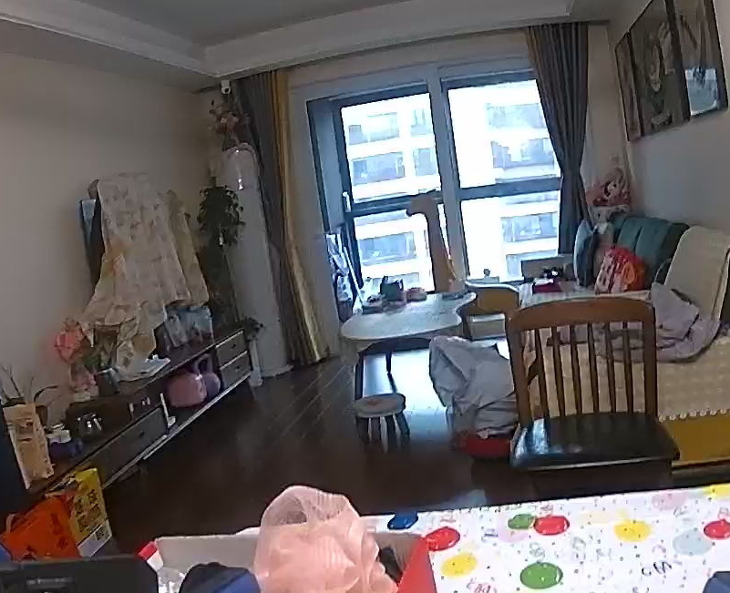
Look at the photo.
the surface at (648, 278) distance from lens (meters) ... 2.9
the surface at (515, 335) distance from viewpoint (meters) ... 1.9
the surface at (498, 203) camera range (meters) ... 5.1
